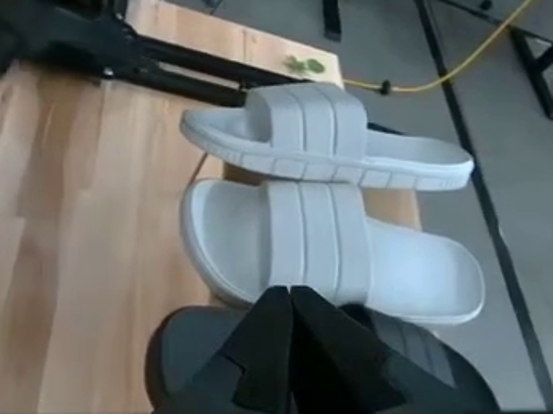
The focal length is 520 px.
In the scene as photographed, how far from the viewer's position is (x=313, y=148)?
1.258 feet

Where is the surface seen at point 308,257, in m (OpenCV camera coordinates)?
(0.021, 0.035, 0.357)

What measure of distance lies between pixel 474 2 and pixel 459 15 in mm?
318

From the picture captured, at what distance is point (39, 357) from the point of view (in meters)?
0.431

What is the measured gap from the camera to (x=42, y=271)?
0.473 m

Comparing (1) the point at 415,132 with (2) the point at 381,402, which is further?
(1) the point at 415,132

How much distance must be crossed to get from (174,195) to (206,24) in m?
0.326

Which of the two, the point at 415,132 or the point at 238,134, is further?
the point at 415,132

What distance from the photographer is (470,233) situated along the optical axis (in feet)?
7.371

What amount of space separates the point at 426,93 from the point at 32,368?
2588 millimetres

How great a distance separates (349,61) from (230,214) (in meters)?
2.360

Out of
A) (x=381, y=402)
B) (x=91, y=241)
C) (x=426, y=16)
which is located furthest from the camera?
(x=426, y=16)

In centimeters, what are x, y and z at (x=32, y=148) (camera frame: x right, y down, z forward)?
(-26.3, -6.3, 54.0)

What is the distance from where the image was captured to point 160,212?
565mm

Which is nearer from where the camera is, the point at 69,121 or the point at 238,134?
the point at 238,134

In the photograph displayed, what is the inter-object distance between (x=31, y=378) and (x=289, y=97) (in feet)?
1.032

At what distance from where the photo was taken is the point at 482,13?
11.656 feet

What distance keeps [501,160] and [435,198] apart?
613mm

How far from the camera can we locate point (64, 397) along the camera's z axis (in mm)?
423

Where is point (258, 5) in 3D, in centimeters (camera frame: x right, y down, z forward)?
(-8.9, -97.9, 252.9)

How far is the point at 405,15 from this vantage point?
309.3 centimetres

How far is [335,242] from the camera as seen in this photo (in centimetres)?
36.5

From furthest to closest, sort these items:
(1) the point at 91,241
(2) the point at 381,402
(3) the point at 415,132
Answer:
1. (3) the point at 415,132
2. (1) the point at 91,241
3. (2) the point at 381,402
